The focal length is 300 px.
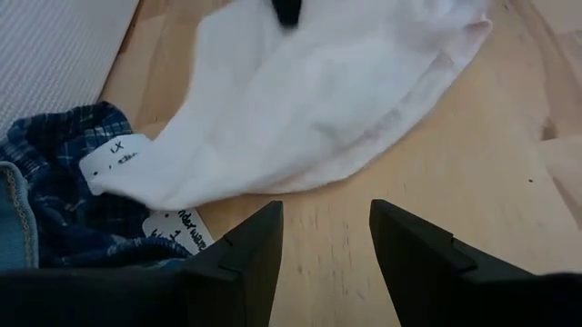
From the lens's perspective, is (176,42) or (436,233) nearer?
(436,233)

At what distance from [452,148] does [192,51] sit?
241 mm

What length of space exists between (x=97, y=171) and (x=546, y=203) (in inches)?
9.98

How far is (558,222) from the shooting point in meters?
0.14

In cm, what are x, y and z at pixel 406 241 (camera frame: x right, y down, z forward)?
(2.9, 1.9, 7.6)

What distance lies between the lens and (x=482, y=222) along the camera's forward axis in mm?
145

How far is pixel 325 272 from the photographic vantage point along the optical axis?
0.500 feet

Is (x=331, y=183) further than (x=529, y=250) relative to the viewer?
Yes

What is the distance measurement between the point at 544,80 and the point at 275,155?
0.17 metres

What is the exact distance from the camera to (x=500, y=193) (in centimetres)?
14.9

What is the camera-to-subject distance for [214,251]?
6.8cm

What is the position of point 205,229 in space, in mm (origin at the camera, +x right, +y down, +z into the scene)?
(-54, 39, 182)

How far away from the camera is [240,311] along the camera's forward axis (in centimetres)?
5.8

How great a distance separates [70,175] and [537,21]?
1.087ft

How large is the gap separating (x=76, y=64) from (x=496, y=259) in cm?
32.1

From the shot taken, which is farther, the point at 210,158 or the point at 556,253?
the point at 210,158

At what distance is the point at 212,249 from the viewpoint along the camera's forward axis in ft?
0.23

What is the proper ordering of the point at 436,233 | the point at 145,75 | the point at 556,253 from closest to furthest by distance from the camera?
the point at 436,233 → the point at 556,253 → the point at 145,75

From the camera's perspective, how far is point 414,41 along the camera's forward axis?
0.20 m

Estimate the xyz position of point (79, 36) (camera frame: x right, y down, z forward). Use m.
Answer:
(-0.193, -0.117, 0.262)

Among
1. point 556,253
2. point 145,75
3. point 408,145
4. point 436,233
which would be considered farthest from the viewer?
point 145,75

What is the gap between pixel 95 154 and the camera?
196mm

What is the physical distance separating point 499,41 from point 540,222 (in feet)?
0.42
